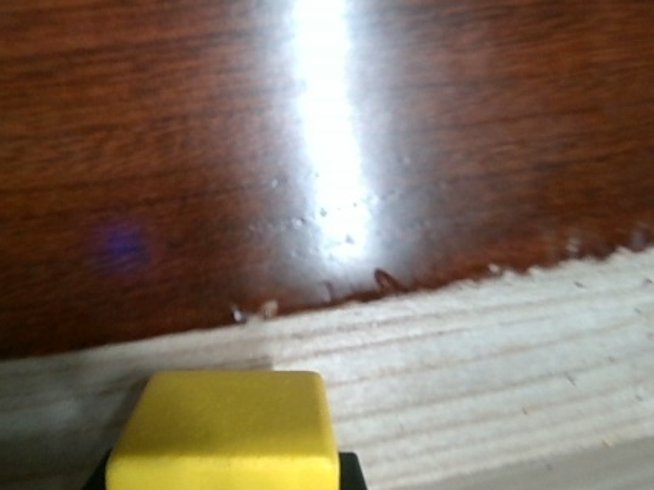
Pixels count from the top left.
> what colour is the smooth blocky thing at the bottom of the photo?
bright yellow
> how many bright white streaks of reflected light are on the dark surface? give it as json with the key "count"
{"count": 1}
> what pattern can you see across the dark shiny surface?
streaky wood grain
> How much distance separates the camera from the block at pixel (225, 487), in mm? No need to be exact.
117
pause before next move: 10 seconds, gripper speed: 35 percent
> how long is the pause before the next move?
the pause before the next move is 10 seconds.
